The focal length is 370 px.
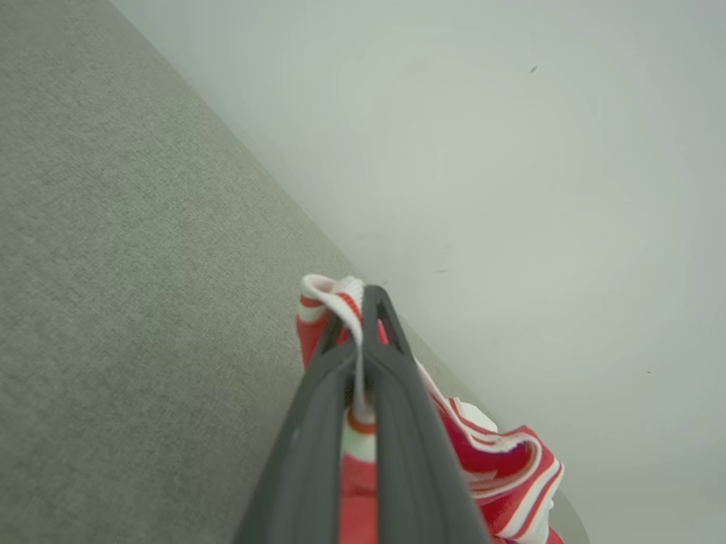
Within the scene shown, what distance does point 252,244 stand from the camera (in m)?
0.23

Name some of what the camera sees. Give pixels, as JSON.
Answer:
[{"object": "white-and-red hem", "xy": [336, 291]}]

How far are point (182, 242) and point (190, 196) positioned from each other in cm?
3.5

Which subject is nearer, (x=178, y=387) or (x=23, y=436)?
(x=23, y=436)

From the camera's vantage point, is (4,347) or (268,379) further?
(268,379)

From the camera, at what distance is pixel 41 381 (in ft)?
0.38

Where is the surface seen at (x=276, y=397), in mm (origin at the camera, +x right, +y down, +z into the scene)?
(-47, 68, 194)

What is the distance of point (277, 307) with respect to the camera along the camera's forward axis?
22.7cm

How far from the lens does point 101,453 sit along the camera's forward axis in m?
0.12

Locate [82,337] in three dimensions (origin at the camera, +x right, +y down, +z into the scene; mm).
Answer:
(-105, 25, 132)

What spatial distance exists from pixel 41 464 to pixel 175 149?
0.578 feet

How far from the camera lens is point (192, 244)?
0.637 feet

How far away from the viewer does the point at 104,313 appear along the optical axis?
143 millimetres

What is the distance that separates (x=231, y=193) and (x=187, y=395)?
0.461ft

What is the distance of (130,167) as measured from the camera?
18.4 centimetres

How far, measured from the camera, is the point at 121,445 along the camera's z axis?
0.13m

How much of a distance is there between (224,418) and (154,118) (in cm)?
17.9

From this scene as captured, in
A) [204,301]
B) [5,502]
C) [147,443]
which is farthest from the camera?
[204,301]
